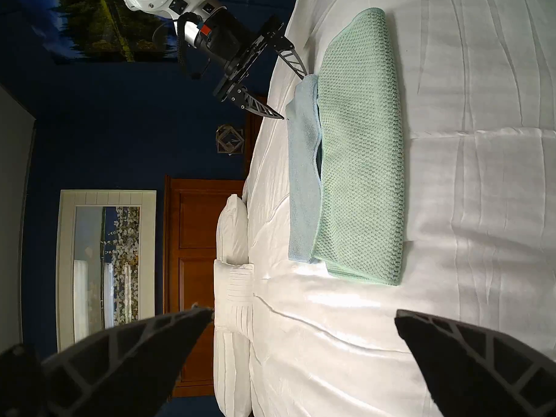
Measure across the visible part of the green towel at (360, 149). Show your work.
Actual span: about 28.2 cm
Endpoints: (357, 279), (364, 10)
Span in pixels = sqrt((364 - 357)^2 + (279 - 10)^2) = 269 px
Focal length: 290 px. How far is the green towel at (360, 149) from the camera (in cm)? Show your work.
Depth = focal length * actual span / span in pixels = 290 * 28.2 / 269 = 30.4 cm
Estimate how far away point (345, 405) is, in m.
0.321
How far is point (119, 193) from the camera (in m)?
1.899
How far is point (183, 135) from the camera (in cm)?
202.8
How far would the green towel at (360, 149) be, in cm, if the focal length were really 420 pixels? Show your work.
Depth = focal length * actual span / span in pixels = 420 * 28.2 / 269 = 44.0 cm
